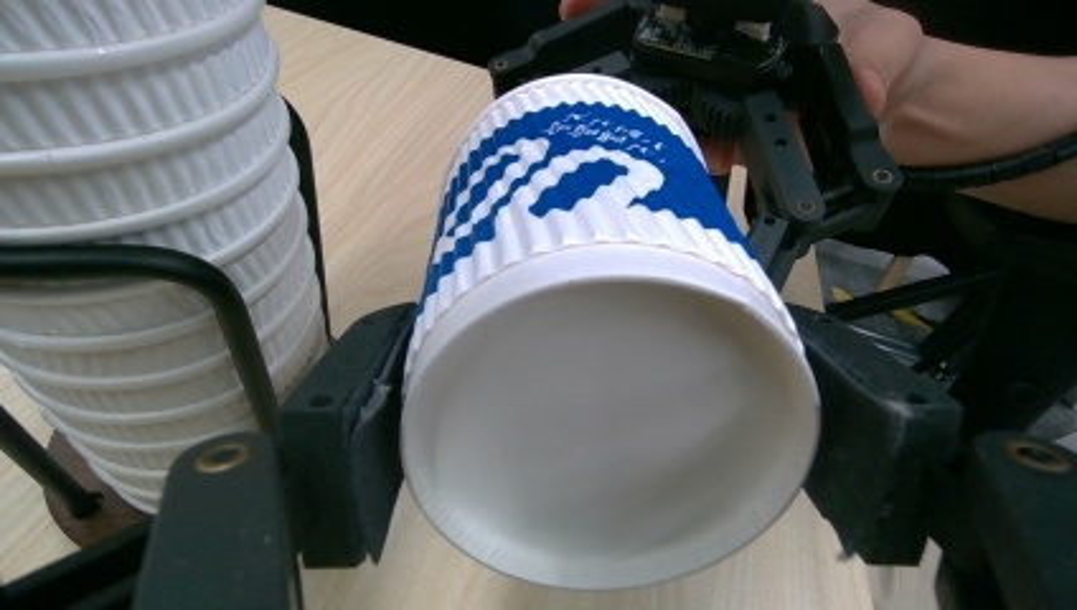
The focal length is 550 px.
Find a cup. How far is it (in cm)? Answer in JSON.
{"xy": [610, 420], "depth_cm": 7.8}
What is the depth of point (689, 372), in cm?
7.4
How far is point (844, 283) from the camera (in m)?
1.49
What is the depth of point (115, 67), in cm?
8.5
